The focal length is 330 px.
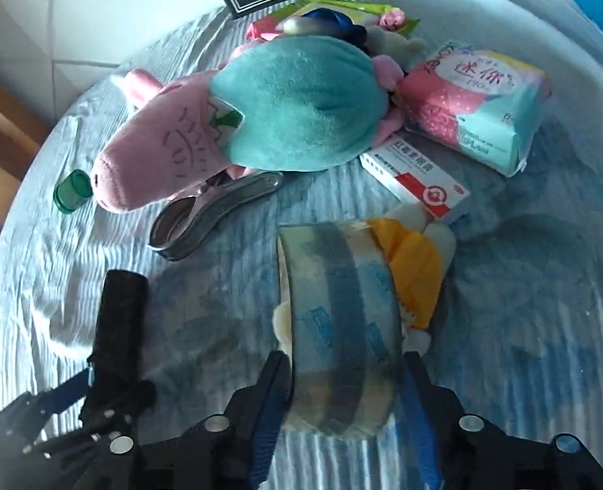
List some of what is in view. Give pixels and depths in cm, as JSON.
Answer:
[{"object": "pink-and-green packet", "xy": [476, 106], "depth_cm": 15.3}]

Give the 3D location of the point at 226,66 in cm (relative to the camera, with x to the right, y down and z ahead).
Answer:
(-4.8, -10.7, 17.5)

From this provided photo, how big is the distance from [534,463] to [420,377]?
4.6cm

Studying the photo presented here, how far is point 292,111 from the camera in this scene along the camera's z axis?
154 millimetres

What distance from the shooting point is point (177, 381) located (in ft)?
0.670

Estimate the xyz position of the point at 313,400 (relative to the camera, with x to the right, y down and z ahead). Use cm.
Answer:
(0.3, 5.3, 10.5)

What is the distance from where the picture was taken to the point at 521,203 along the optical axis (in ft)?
0.549

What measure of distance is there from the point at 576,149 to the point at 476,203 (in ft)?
0.317

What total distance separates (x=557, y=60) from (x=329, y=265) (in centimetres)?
29.6

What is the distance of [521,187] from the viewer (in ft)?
0.563

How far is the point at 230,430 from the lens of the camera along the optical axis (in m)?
0.072

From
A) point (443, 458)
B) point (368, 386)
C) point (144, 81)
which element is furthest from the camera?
point (144, 81)

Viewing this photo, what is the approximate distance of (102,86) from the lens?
0.553m

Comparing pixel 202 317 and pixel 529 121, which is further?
pixel 202 317

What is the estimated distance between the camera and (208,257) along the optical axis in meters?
0.238

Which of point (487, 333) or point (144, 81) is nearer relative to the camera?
point (487, 333)

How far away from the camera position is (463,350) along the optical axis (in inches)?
5.87

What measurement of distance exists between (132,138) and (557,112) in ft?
0.945
